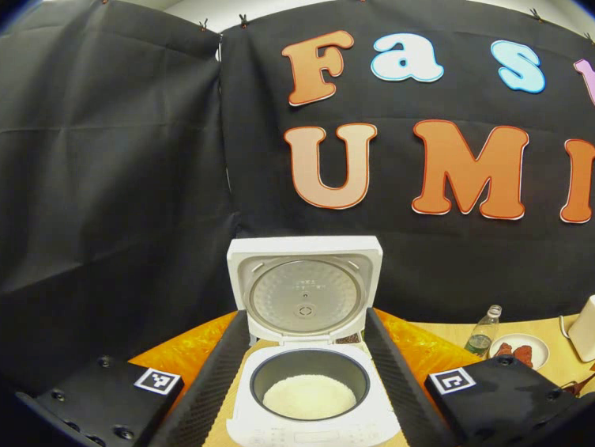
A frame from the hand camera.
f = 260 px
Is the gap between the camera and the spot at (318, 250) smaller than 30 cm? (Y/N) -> N.
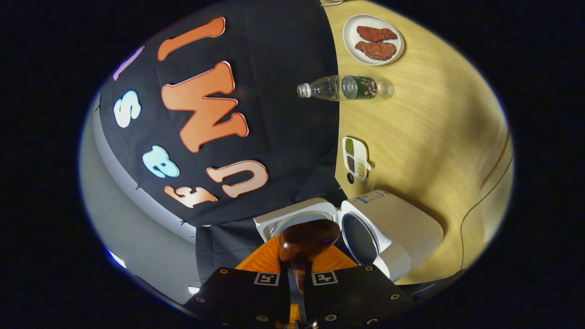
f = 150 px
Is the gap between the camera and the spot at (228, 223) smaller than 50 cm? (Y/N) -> N.
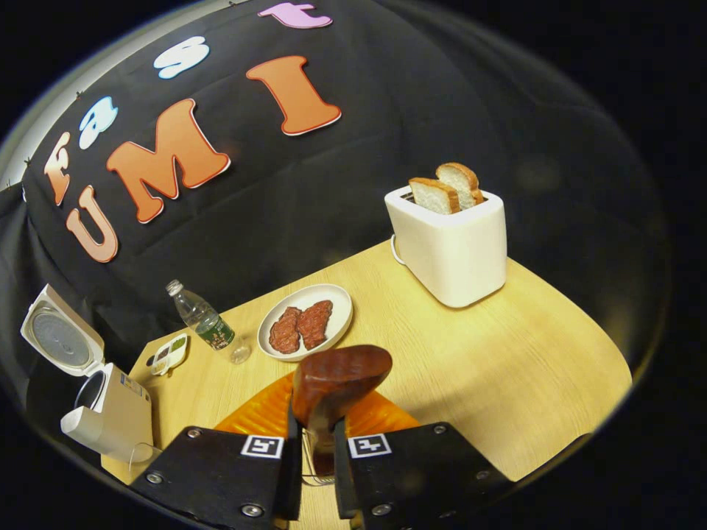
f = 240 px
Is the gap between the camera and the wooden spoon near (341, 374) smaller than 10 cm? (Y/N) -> Y.
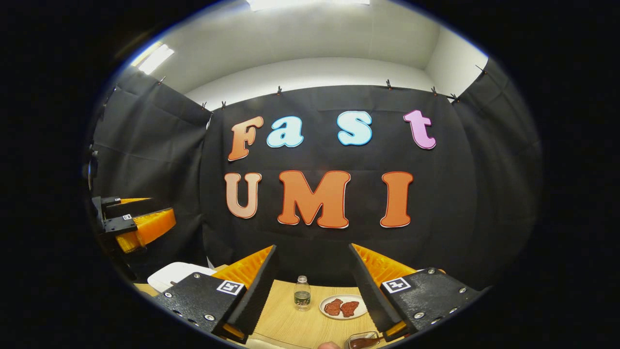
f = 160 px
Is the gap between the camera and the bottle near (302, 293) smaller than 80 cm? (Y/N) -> Y.
